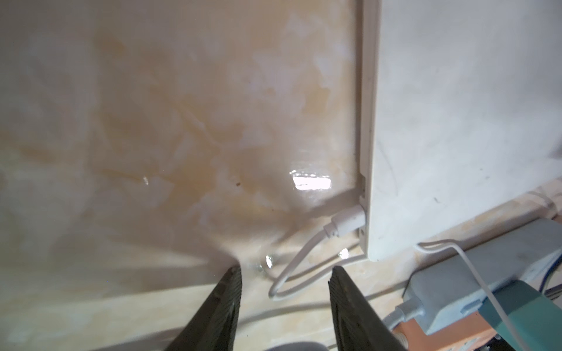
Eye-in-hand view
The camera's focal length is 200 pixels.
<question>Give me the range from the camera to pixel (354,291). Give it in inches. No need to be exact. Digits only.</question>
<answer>3</answer>
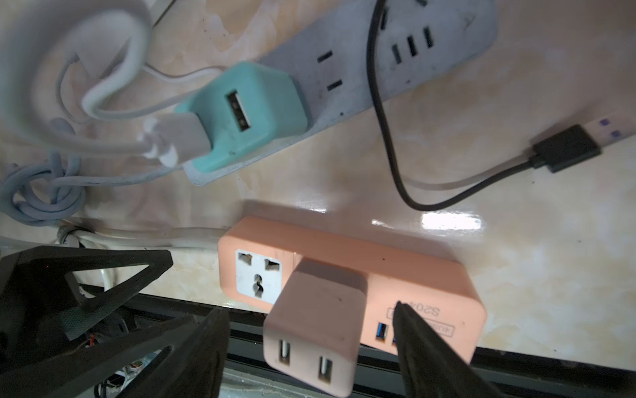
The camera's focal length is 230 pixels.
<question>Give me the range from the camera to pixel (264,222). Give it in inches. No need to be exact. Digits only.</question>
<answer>7</answer>
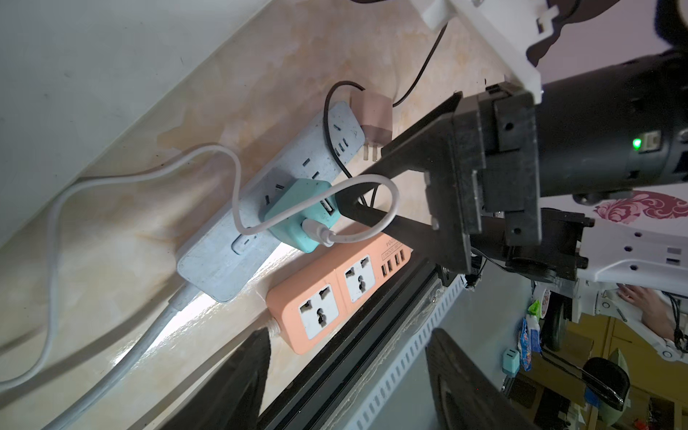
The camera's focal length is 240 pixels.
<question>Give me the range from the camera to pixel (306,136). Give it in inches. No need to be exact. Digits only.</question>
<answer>7</answer>
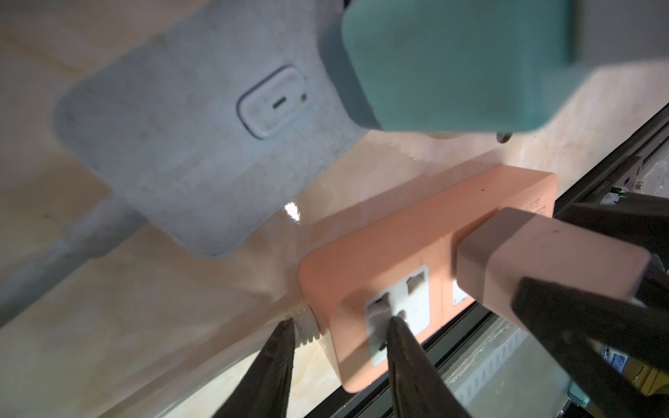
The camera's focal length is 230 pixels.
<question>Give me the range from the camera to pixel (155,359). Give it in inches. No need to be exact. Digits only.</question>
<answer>3</answer>
